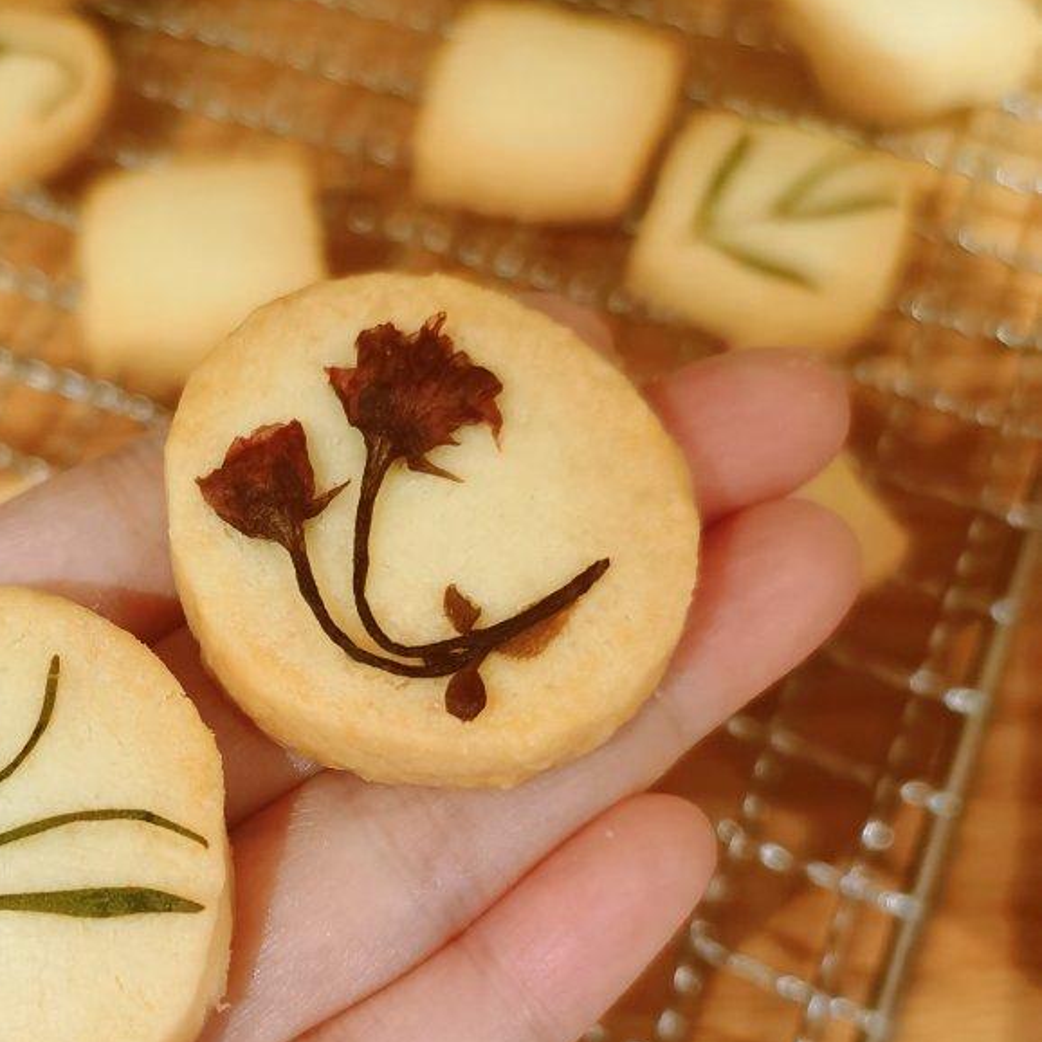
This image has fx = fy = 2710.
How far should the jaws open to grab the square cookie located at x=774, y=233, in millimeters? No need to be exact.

33

